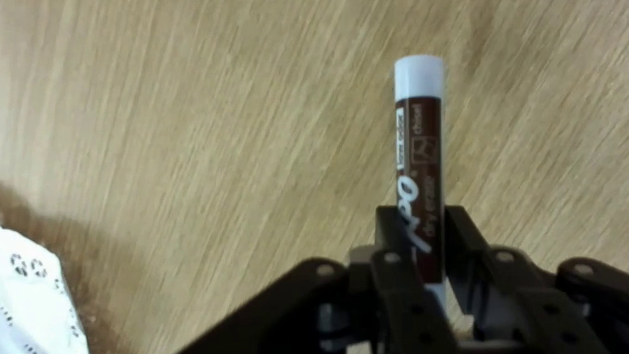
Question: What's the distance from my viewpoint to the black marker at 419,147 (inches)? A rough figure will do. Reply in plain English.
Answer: The image puts the black marker at 419,147 at a depth of 6 in.

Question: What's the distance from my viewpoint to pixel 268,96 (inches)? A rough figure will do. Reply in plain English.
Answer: The image puts pixel 268,96 at a depth of 8 in.

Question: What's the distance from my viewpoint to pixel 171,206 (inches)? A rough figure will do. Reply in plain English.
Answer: The image puts pixel 171,206 at a depth of 9 in.

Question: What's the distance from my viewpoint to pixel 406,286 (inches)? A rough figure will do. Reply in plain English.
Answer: The image puts pixel 406,286 at a depth of 4 in.

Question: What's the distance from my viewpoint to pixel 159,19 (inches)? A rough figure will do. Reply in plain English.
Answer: The image puts pixel 159,19 at a depth of 8 in.

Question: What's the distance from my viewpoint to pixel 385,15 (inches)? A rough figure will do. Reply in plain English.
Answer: The image puts pixel 385,15 at a depth of 7 in.

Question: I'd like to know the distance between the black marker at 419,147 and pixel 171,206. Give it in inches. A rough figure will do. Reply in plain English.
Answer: Measured in 3D, the distance from the black marker at 419,147 to pixel 171,206 is 5 in.

